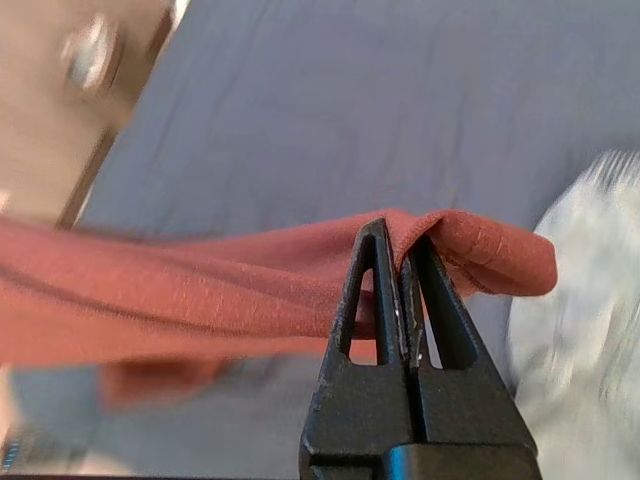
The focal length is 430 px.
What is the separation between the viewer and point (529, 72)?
460 millimetres

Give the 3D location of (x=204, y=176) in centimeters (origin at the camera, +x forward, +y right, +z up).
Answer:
(57.9, -15.1, 8.4)

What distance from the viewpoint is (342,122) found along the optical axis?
0.52m

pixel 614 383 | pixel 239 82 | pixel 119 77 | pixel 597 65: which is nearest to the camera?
pixel 614 383

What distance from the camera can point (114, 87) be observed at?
3.549ft

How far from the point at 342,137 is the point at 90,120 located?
1023mm

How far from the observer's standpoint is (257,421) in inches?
17.34

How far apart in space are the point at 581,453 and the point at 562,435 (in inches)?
0.73

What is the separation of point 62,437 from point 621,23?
80.0 centimetres

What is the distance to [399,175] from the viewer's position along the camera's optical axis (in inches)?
18.85

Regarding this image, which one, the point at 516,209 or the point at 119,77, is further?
the point at 119,77

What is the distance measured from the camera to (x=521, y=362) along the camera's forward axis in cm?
36.1

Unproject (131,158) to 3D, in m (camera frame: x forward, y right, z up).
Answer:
(0.636, -0.269, 0.117)

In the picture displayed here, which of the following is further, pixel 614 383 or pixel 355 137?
pixel 355 137

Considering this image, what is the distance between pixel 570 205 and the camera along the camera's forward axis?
356 mm

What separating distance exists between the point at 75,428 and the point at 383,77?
56.2cm

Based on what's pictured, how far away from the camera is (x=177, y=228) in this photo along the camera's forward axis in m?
0.57
